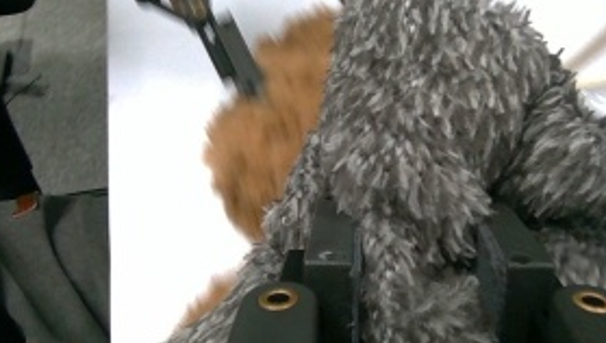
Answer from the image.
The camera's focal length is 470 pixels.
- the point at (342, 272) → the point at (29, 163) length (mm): 571
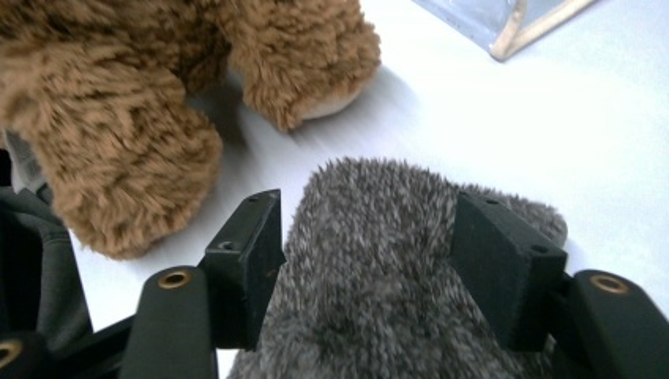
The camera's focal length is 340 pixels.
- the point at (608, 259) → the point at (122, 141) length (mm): 224
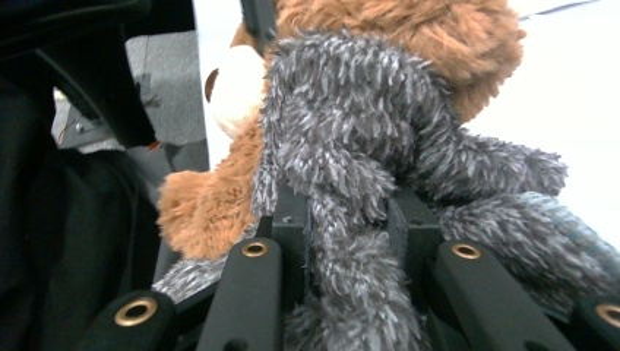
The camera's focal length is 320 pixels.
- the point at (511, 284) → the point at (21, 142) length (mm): 359
